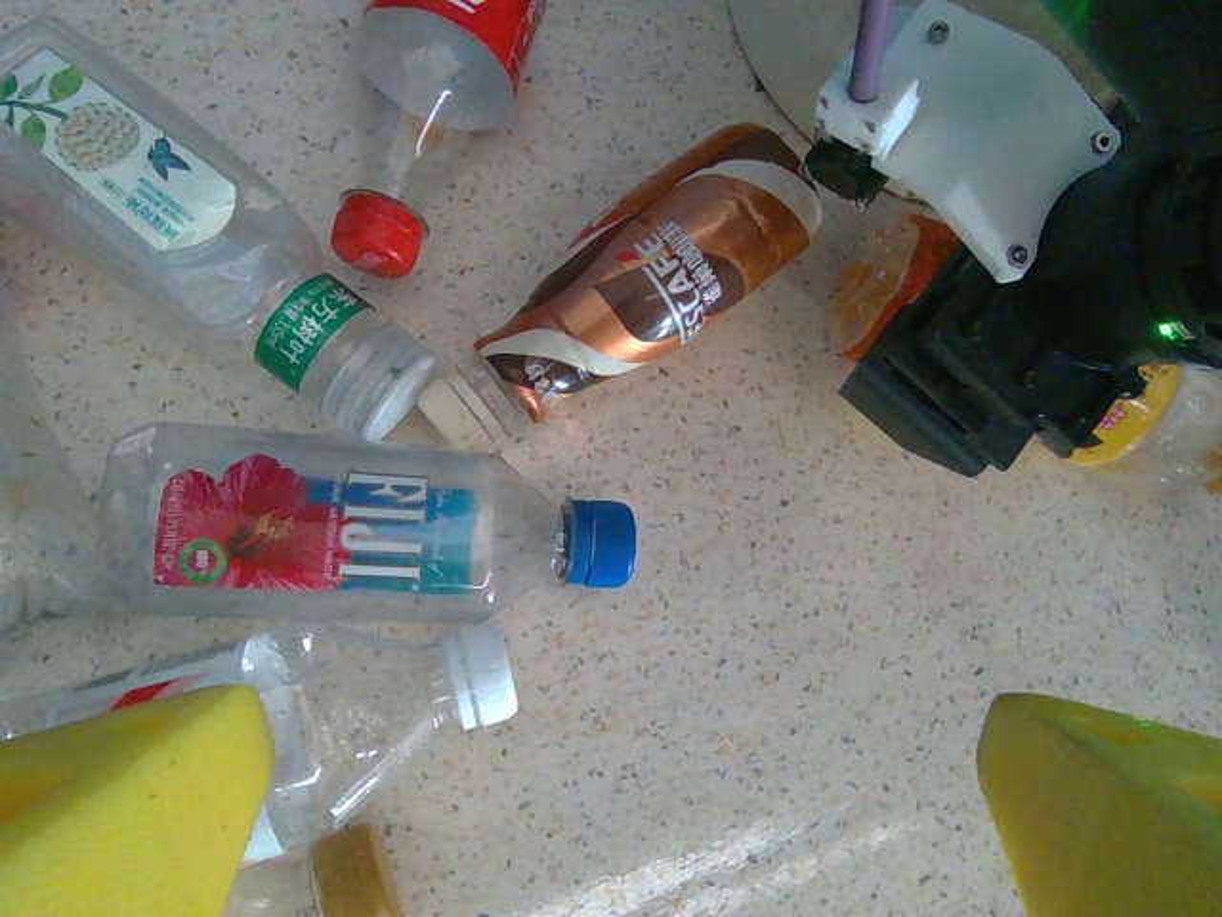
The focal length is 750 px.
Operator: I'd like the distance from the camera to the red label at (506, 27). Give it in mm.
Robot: 267mm.
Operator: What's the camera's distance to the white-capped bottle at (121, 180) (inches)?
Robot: 8.8in or so.
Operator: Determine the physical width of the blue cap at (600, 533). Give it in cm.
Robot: Approximately 2.3cm.
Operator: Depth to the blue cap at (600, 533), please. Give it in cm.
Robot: Estimated at 24.9cm.
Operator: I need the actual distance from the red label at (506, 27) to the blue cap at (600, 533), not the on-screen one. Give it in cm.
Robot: About 18.5cm apart.
